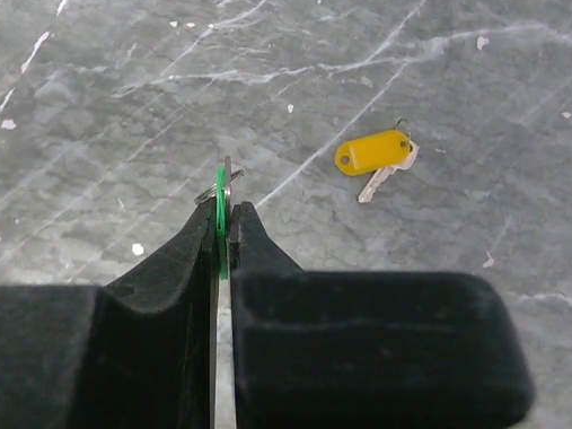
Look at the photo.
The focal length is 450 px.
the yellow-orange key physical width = 0.02 meters.
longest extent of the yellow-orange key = 0.05 meters.
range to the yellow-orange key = 0.28 meters.
